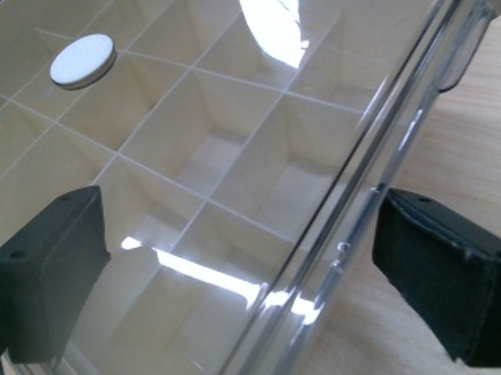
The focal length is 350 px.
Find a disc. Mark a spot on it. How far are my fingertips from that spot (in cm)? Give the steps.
Where the fingertips would meet: at (235, 204), depth ≈ 11.2 cm
Disc: at (81, 61), depth ≈ 16.5 cm
Forward = object depth - fingertip depth = 16.5 - 11.2 = 5.3 cm
Right of the fingertips ≈ -6.9 cm
Down from the fingertips ≈ -6.5 cm
Straight-line distance = √(forward² + right² + down²) = √(5.3² + (-6.9)² + (-6.5)²) = 10.9 cm
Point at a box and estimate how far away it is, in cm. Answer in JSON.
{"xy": [205, 143], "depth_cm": 21.7}
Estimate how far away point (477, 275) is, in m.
0.065
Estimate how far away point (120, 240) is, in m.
0.196
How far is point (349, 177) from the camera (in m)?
0.089
